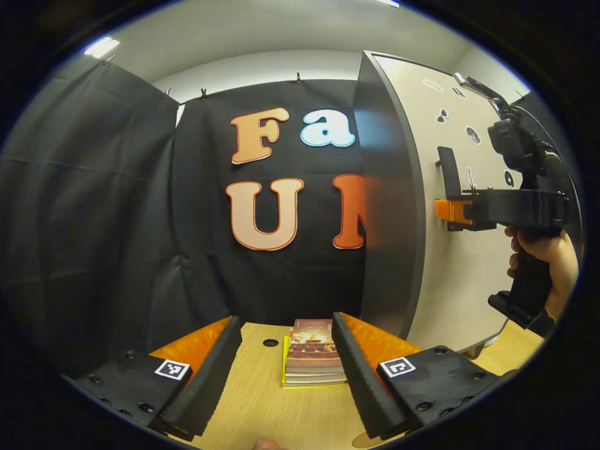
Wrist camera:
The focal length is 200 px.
Prompt: how far away is the spot at (197, 268) from the spot at (293, 347)
I need it in metres.
Response: 0.569 meters

Prompt: Estimate the camera's range to the spot at (293, 347). I need it in metres.
Response: 0.434 meters

Prompt: Is the distance from the camera to the spot at (227, 187) greater than the distance to the spot at (362, 370)? True or false?
Response: true

Prompt: Not the pixel distance, the real one: how far is the spot at (232, 167) from the spot at (202, 345) in metres?
Response: 0.840 meters

Prompt: Report the depth value at the spot at (232, 167). I need it in metres.
Response: 0.804 meters

Prompt: Give me the direct distance from the spot at (227, 187) to the spot at (362, 370). I need it in metres.
Response: 0.845 meters

